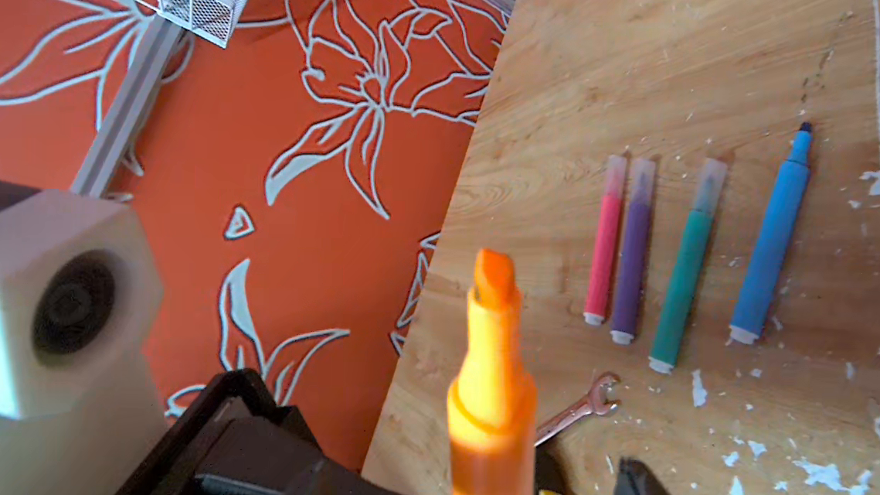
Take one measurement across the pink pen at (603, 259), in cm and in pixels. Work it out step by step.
Actual size: about 13.5 cm
Opposite edges: (593, 325), (620, 155)
Apparent size = sqrt((620 - 593)^2 + (325 - 155)^2) = 172 px
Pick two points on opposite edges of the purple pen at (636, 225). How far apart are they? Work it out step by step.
Actual size: about 13.5 cm
Opposite edges: (621, 344), (646, 159)
Apparent size = sqrt((646 - 621)^2 + (344 - 159)^2) = 187 px
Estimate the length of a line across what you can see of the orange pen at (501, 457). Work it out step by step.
Actual size: about 1.3 cm
Opposite edges: (450, 456), (533, 459)
Apparent size = sqrt((533 - 450)^2 + (459 - 456)^2) = 83 px
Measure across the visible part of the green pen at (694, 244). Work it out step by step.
Actual size: about 13.4 cm
Opposite edges: (659, 372), (717, 161)
Apparent size = sqrt((717 - 659)^2 + (372 - 161)^2) = 219 px
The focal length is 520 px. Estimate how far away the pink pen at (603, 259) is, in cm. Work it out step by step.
Depth = focal length * actual size / apparent size = 520 * 13.5 / 172 = 40.8 cm
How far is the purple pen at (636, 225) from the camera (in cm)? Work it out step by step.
Depth = focal length * actual size / apparent size = 520 * 13.5 / 187 = 37.5 cm
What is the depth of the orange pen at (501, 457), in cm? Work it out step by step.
Depth = focal length * actual size / apparent size = 520 * 1.3 / 83 = 8.1 cm
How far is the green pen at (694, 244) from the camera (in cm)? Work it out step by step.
Depth = focal length * actual size / apparent size = 520 * 13.4 / 219 = 31.8 cm
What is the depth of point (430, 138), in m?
0.817
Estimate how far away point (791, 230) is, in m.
0.288
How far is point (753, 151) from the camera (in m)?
0.334
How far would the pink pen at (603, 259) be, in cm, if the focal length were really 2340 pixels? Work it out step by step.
Depth = focal length * actual size / apparent size = 2340 * 13.5 / 172 = 183.7 cm
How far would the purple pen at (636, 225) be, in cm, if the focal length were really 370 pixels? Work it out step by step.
Depth = focal length * actual size / apparent size = 370 * 13.5 / 187 = 26.7 cm
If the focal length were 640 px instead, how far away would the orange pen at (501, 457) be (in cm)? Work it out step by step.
Depth = focal length * actual size / apparent size = 640 * 1.3 / 83 = 10.0 cm
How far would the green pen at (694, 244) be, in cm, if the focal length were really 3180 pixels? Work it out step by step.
Depth = focal length * actual size / apparent size = 3180 * 13.4 / 219 = 194.6 cm
